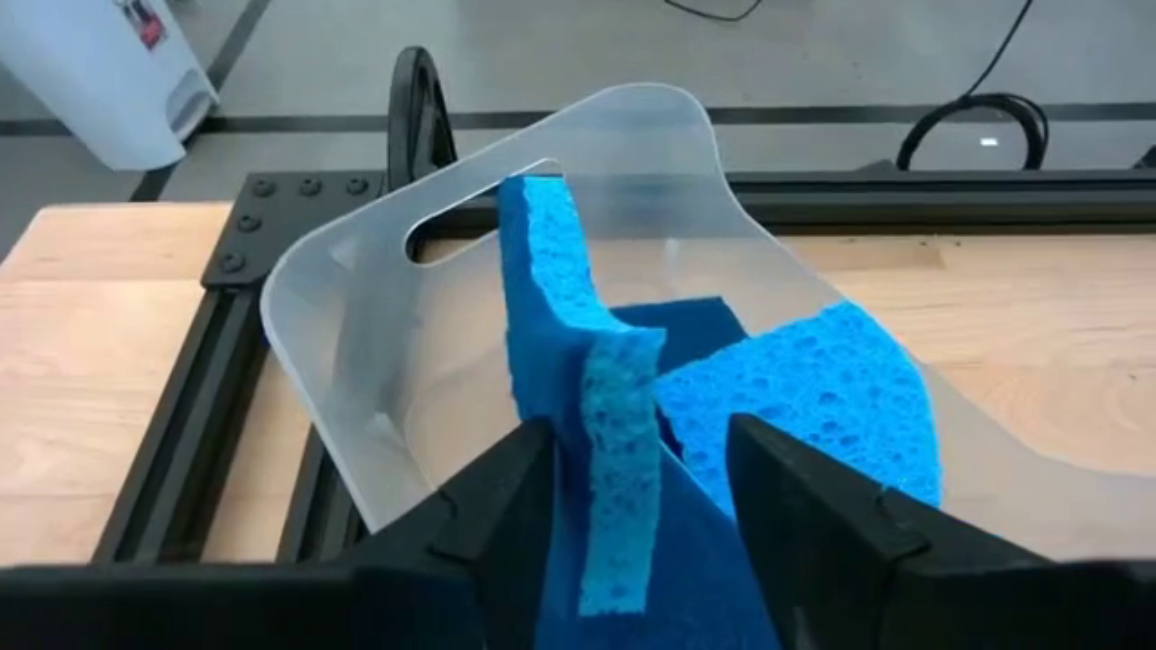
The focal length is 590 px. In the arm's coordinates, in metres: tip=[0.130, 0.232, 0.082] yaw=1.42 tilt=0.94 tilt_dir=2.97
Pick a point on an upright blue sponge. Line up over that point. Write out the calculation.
Upright blue sponge: at (605, 434)
Spot straight below the gripper: (637, 433)
Offset right in the image ≈ -0.006 m
Offset up in the image ≈ -0.004 m
Image right, in the arm's axes = (cos(yaw), sin(yaw)) = (cos(1.42), sin(1.42)) = (0.150, 0.989)
Image up, in the arm's axes = (-sin(yaw), cos(yaw)) = (-0.989, 0.150)
Move = offset right × image right + offset up × image up = -0.006 × (0.150, 0.989) + (-0.004) × (-0.989, 0.150) = (0.003, -0.007) m
Target = tip + move = (0.130, 0.232) + (0.003, -0.007) = (0.133, 0.225) m
Length of the move = √(0.003² + (-0.007)²) = 0.008 m
Lined up before moving (within 0.02 m)? 0.008 < 0.02, so yes
